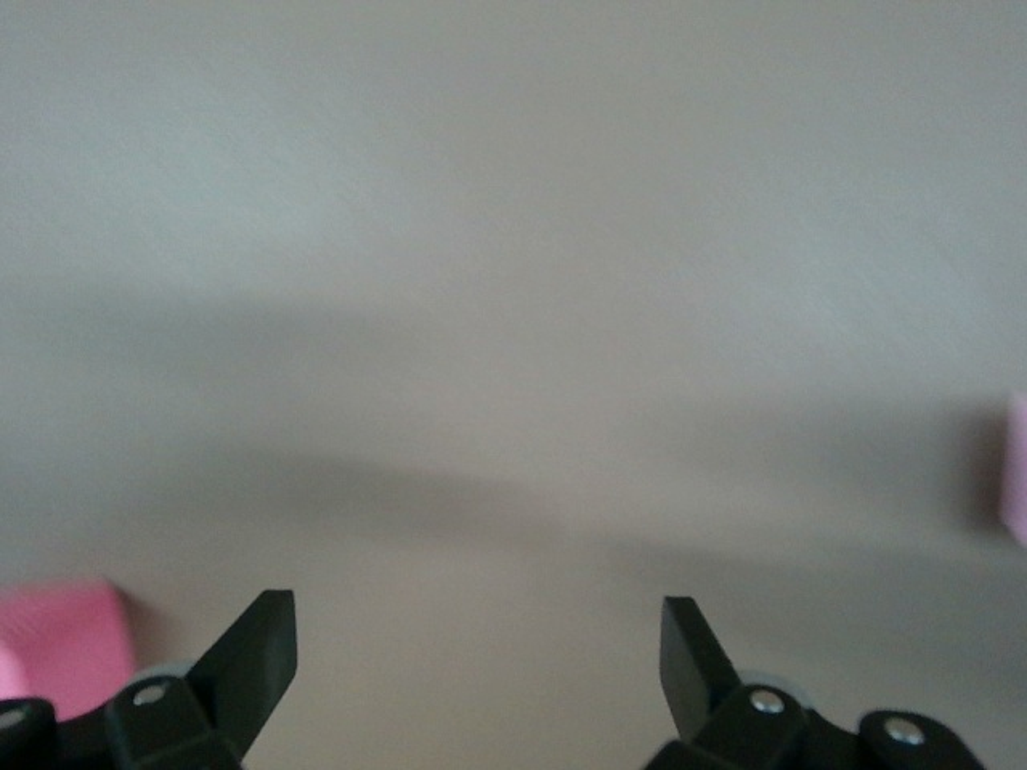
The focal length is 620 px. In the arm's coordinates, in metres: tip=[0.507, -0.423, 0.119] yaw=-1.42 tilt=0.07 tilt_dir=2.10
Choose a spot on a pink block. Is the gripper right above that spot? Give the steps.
Pink block: pixel (66, 642)
Going straight down, the gripper lands at: (514, 495)
Offset right in the image ≈ -0.197 m
Offset up in the image ≈ -0.057 m
Image right, in the arm's axes = (cos(yaw), sin(yaw)) = (cos(-1.42), sin(-1.42)) = (0.150, -0.989)
Image up, in the arm's axes = (-sin(yaw), cos(yaw)) = (0.989, 0.150)
Move = offset right × image right + offset up × image up = -0.197 × (0.150, -0.989) + (-0.057) × (0.989, 0.150) = (-0.086, 0.186) m
Goal = tip + move = (0.507, -0.423) + (-0.086, 0.186) = (0.421, -0.237) m
Distance to move = √((-0.086)² + 0.186²) = 0.205 m
Lined up (within 0.02 m)? 0.205 ≥ 0.02, so no
